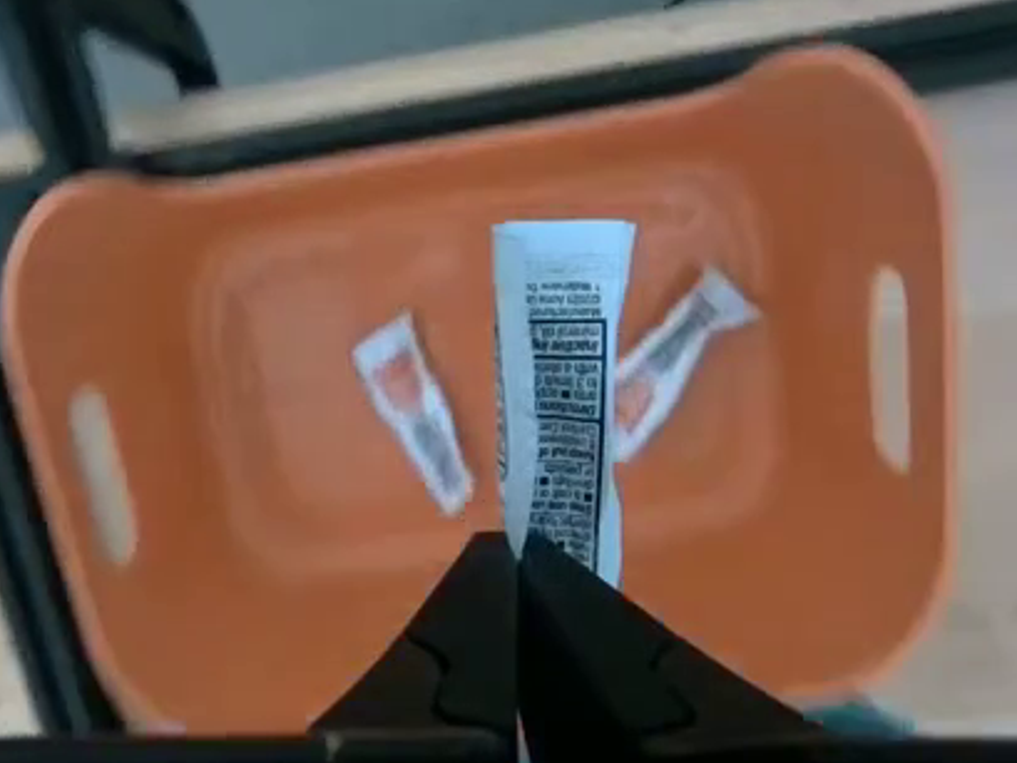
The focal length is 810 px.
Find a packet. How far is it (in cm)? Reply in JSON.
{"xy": [401, 383], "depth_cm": 24.9}
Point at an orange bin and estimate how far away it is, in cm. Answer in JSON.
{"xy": [202, 289], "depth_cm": 24.5}
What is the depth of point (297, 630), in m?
0.242
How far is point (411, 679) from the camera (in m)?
0.066
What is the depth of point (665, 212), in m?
0.233
